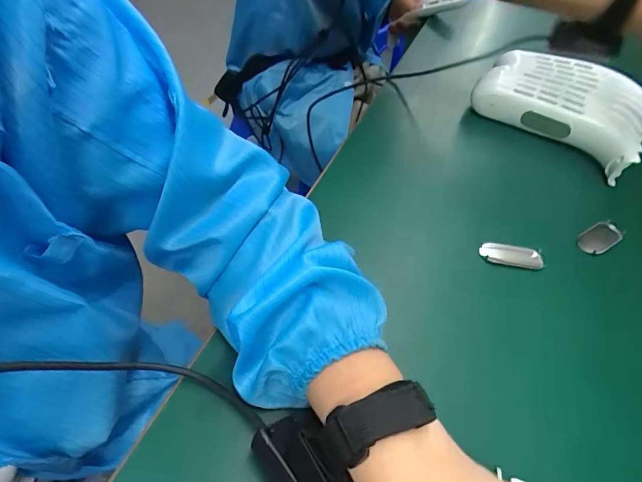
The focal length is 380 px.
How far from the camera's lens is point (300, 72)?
32.26 inches

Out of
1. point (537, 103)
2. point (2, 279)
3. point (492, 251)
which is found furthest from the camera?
point (537, 103)

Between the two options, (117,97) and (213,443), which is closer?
(117,97)

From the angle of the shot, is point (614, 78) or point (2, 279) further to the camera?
point (614, 78)

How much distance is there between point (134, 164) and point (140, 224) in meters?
0.05

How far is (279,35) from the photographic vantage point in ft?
2.57

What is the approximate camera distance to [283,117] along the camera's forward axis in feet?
2.81

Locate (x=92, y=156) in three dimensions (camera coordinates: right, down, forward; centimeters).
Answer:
(-12.2, -4.5, 20.1)

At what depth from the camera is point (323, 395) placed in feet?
0.70

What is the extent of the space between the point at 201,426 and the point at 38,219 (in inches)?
6.39

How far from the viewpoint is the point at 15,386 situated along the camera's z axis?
0.23m

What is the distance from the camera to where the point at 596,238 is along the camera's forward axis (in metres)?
0.40

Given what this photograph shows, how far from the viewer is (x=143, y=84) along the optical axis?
0.697 feet

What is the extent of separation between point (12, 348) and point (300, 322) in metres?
0.16

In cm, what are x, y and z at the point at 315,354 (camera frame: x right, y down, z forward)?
(-0.3, 6.5, 22.2)

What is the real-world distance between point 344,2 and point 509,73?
1.325 feet

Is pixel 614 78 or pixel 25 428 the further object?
pixel 614 78

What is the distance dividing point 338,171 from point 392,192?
80 millimetres

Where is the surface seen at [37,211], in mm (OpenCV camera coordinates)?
(-142, -15, 189)

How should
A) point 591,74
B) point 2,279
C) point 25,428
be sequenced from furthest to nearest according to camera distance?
point 591,74 > point 25,428 > point 2,279

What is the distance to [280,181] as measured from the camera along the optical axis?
0.926 ft

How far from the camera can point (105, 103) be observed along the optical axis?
19.3 centimetres
